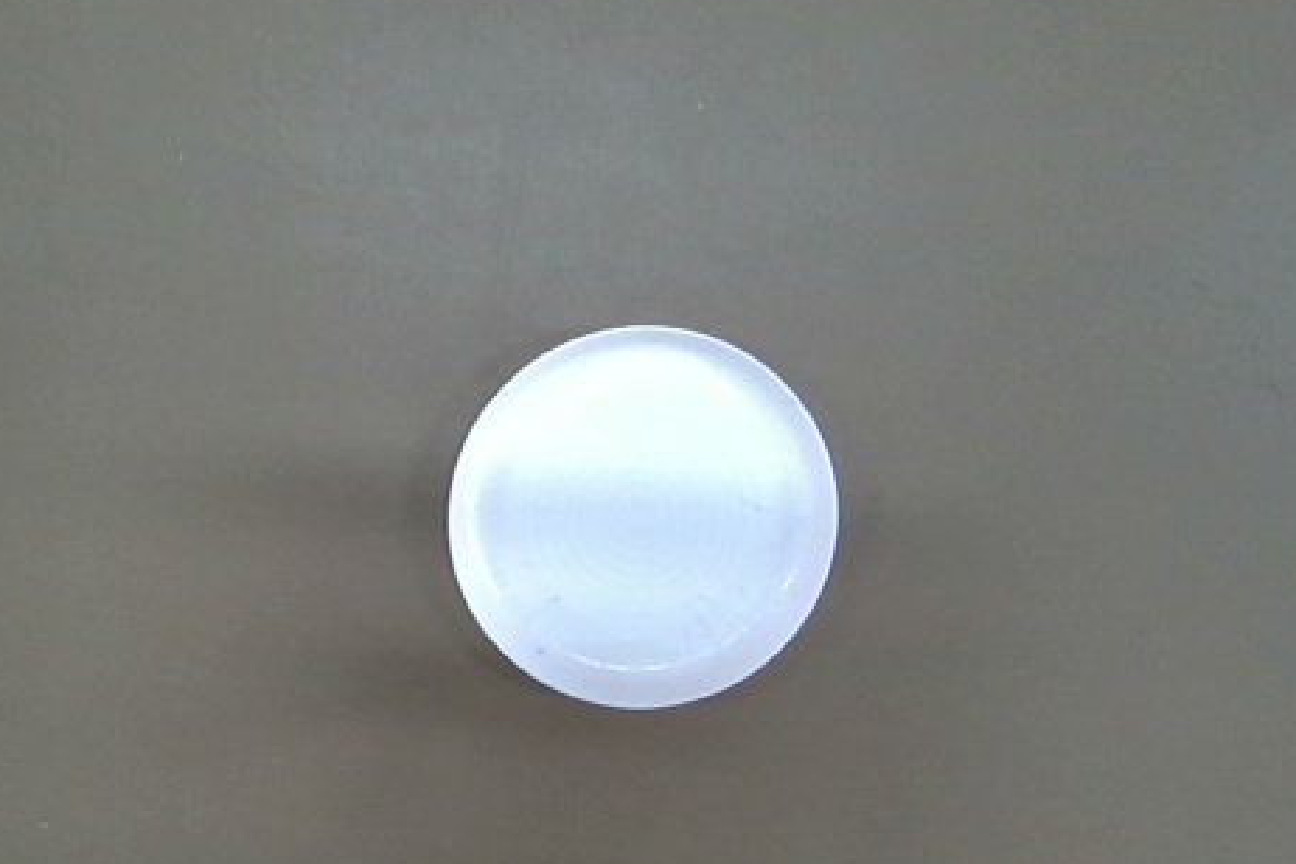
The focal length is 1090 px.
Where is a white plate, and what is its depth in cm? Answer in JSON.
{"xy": [646, 483], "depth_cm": 52.5}
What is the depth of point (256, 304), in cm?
51.4
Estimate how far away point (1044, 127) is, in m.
0.492
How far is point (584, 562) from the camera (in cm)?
53.2
